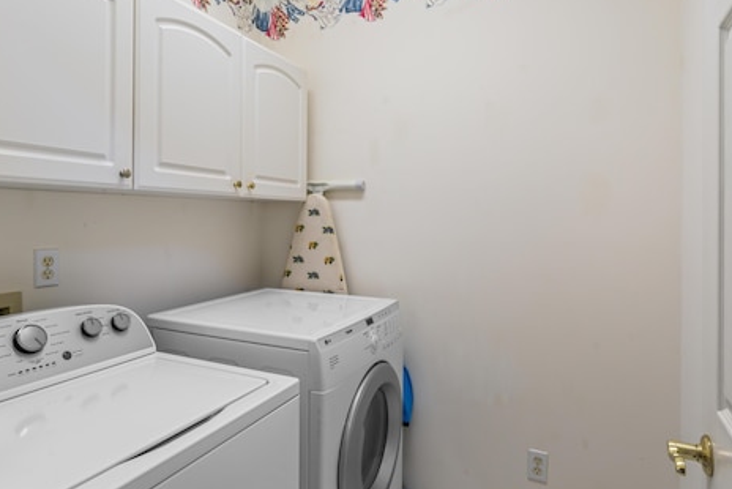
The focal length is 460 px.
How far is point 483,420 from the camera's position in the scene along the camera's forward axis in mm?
1965

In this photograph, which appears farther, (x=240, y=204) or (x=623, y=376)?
(x=240, y=204)

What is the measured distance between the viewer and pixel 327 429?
4.44 feet

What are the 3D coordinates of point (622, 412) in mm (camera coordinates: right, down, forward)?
(944, 616, 1740)

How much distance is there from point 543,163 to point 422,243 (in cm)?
59

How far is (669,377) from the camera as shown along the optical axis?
1.67 m

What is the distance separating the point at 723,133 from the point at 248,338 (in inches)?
49.6

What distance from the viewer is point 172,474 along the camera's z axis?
2.73 ft

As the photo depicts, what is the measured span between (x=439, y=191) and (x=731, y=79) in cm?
129

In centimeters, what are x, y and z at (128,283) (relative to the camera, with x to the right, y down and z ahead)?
(-87, 14, 169)

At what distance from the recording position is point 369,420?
1742 millimetres

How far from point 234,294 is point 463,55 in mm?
1495

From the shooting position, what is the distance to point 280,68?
6.46ft

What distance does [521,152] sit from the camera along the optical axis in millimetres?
1846

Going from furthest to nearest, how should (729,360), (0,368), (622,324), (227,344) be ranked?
(622,324) → (227,344) → (0,368) → (729,360)

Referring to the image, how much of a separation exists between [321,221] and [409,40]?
91 centimetres

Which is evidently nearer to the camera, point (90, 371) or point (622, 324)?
point (90, 371)

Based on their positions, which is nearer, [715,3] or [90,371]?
[715,3]

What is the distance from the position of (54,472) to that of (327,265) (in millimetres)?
1469

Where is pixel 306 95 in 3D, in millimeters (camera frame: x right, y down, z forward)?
(-285, -719, 2188)

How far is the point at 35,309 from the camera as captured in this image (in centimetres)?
139

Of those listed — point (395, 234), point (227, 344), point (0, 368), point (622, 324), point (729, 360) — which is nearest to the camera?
point (729, 360)

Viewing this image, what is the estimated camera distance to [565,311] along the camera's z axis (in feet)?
5.94
